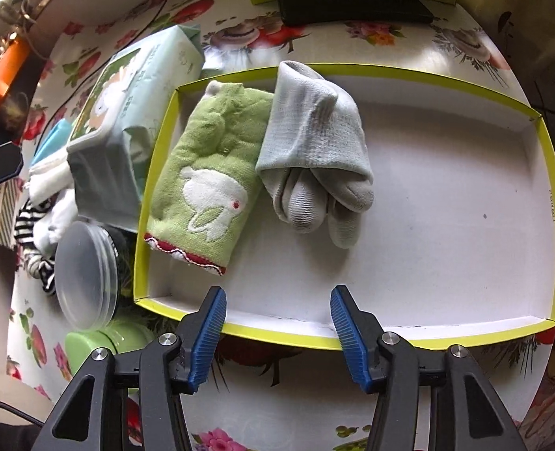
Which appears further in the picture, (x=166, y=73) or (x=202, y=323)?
(x=166, y=73)

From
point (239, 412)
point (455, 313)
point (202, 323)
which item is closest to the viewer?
point (202, 323)

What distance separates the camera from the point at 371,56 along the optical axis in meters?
0.154

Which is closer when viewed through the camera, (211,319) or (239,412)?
(211,319)

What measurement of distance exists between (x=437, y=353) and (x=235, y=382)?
0.128 meters

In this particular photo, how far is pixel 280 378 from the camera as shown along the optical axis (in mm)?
132

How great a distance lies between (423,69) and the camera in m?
0.143

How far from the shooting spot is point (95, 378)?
4.8 centimetres

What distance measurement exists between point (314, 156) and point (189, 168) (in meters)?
0.071

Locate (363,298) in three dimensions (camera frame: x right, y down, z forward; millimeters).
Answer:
(49, 41, 126)

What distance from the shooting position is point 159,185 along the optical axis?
12.6 centimetres

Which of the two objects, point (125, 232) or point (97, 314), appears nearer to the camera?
point (97, 314)

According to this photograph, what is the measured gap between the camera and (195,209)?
0.401ft

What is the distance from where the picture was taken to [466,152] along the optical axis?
12.2 centimetres

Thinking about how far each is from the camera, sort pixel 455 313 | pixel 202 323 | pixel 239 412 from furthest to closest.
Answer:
pixel 239 412, pixel 455 313, pixel 202 323

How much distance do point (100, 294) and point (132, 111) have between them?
0.110m

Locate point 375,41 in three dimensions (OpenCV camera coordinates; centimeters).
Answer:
(8.7, -16.3, 15.6)

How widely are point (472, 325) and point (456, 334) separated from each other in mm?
23

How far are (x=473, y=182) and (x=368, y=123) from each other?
8.2 cm

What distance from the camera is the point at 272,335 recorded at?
106 millimetres

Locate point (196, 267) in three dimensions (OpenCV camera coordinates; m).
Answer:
(-0.052, 0.027, 0.149)

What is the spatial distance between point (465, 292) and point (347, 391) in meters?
0.095

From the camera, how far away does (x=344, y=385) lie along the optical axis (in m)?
0.123
